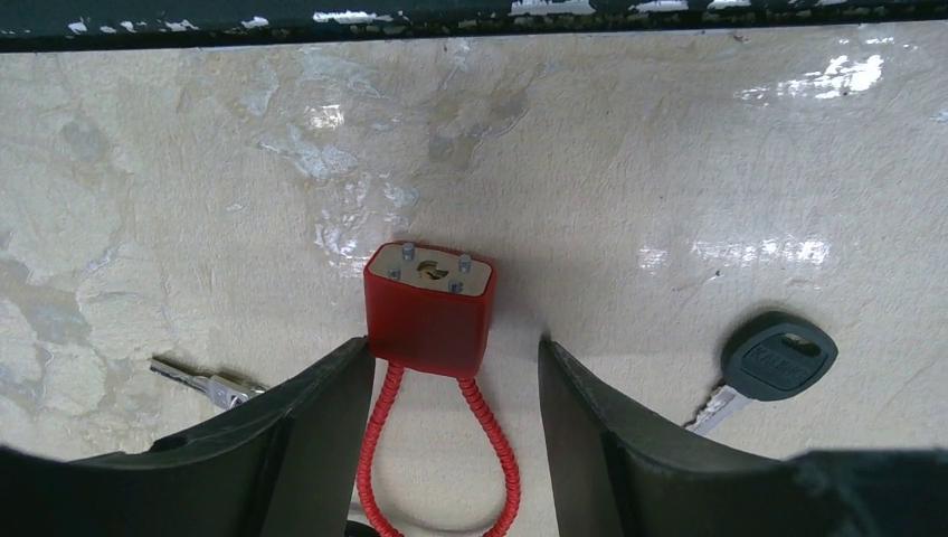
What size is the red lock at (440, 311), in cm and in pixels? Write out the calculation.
Physical span ≈ 3.5 cm
Edge pixels: (366, 298), (490, 320)
Span in the image = √((490 - 366)² + (320 - 298)²) = 126 px
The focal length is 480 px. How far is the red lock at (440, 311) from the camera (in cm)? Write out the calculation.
Depth = focal length × physical span / span in the image = 480 × 3.5 / 126 = 13.3 cm
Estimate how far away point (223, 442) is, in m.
0.072
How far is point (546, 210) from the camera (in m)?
0.129
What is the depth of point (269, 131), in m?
0.127
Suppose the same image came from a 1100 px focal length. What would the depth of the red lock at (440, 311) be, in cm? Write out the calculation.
Depth = focal length × physical span / span in the image = 1100 × 3.5 / 126 = 30.6 cm
